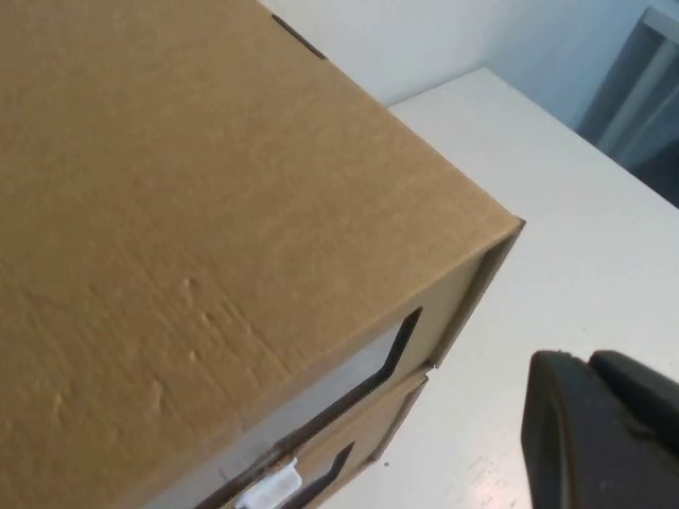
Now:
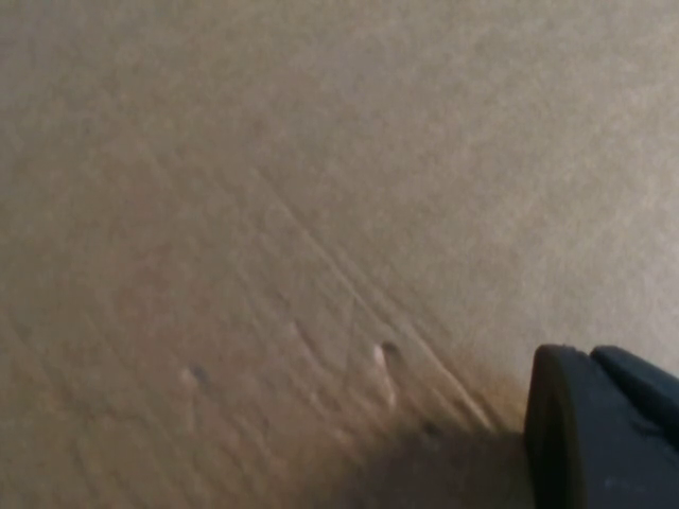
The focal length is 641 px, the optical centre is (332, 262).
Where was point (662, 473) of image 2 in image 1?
on the gripper
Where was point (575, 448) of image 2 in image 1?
on the gripper
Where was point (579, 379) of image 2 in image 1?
on the gripper
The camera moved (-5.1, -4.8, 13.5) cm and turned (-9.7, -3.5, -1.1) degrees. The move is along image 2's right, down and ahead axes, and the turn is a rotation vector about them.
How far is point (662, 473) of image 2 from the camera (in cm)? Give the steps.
Same point in image 1: it moves with the camera, so can't triangulate
Depth by eye ≈ 7.6 cm
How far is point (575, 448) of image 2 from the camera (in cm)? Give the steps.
Same point in image 1: it moves with the camera, so can't triangulate
Depth by eye ≈ 8.2 cm
